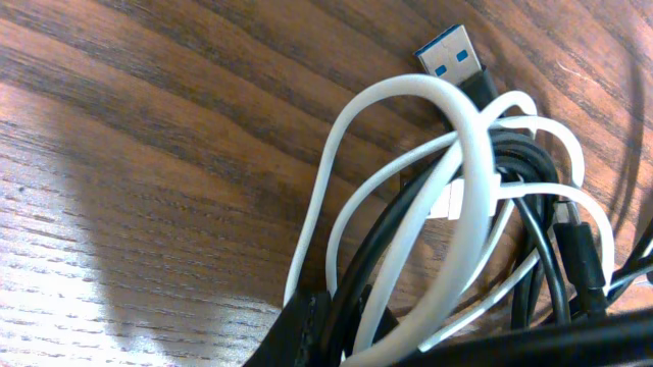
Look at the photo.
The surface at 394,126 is 0 millimeters above the tabletop.
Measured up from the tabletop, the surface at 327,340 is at 24 millimeters.
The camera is 79 millimeters above the tabletop.
